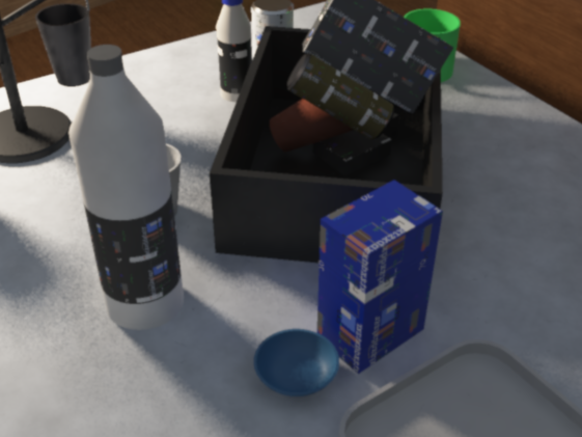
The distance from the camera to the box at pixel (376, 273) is 724 mm.
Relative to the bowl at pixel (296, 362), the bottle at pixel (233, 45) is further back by 353 mm.
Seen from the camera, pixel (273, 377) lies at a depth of 796 mm.
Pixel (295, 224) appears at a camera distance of 904 mm.
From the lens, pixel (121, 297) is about 823 mm away.
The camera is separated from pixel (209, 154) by 1115 mm.
